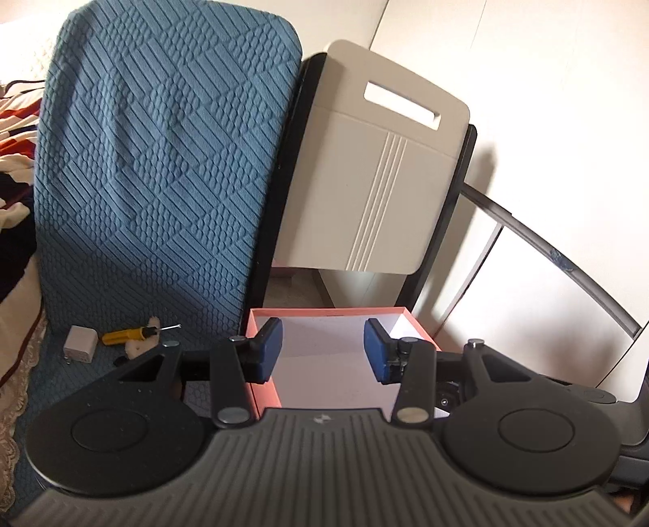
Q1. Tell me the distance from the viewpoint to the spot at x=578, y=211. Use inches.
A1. 15.1 inches.

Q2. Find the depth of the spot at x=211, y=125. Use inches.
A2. 13.2 inches.

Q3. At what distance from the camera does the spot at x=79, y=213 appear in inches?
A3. 12.4 inches.

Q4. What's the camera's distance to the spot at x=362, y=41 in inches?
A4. 45.9 inches.

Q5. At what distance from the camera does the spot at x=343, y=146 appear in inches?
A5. 15.9 inches.

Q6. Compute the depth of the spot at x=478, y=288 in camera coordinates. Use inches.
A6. 22.8 inches.

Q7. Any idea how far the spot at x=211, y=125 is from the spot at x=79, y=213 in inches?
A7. 8.9 inches.

